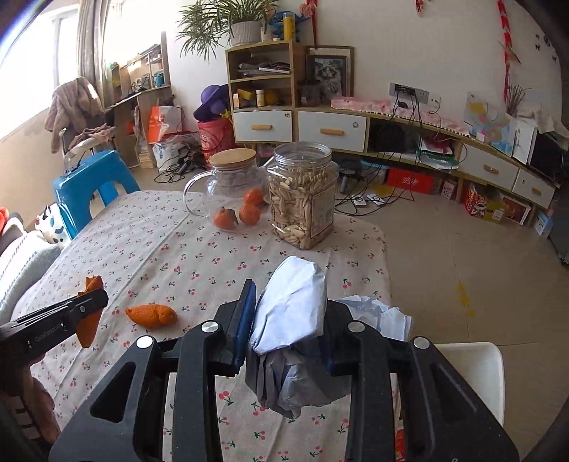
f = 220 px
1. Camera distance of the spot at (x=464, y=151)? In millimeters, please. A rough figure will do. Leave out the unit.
823
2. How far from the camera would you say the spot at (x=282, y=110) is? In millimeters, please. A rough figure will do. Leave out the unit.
1059
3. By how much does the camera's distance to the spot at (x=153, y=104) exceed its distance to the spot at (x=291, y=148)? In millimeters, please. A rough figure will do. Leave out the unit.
1085
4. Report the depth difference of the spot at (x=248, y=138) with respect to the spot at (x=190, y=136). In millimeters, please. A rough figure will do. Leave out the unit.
-333
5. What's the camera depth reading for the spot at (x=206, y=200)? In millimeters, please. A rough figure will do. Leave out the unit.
385
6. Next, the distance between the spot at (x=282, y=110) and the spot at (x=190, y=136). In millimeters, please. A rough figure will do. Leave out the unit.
915
